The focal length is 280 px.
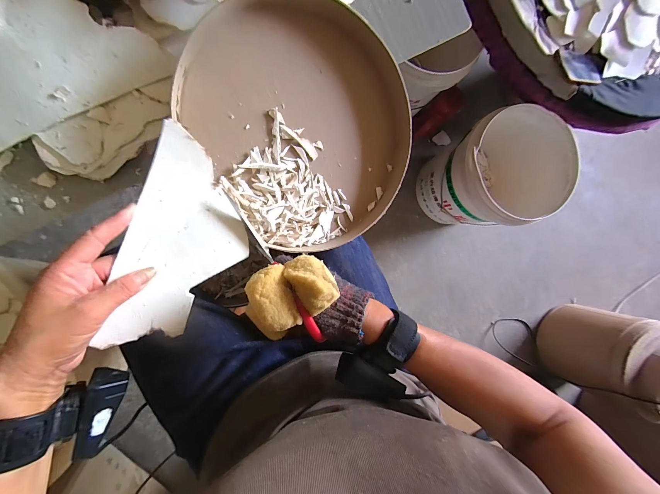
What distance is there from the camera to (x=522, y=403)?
0.250 meters

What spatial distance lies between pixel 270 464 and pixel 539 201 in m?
0.978

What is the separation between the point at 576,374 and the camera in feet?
2.857

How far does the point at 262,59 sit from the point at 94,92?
7.64 inches

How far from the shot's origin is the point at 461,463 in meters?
0.177

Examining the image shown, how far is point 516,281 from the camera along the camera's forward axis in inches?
39.44

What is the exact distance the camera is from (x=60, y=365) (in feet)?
0.726

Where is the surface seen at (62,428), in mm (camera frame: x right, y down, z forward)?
(-223, 152, 232)

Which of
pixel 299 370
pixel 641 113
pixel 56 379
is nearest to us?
pixel 56 379

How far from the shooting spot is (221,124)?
0.346 meters

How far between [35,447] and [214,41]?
0.407 metres

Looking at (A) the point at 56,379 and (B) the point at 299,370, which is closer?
(A) the point at 56,379

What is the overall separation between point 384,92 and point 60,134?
15.80 inches

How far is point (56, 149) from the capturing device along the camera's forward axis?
1.040ft

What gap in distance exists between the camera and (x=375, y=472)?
18.1 centimetres

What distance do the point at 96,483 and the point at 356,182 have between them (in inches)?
37.67

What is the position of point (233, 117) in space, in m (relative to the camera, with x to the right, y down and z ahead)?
(-0.120, -0.163, 0.349)

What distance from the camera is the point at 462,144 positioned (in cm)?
71.2

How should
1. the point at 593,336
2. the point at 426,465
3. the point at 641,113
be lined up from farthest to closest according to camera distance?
the point at 593,336
the point at 641,113
the point at 426,465

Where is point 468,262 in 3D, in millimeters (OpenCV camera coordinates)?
(498, 55, 1002)

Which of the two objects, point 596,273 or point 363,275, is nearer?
point 363,275

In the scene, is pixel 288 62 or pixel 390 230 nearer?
pixel 288 62

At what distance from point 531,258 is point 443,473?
3.554 ft
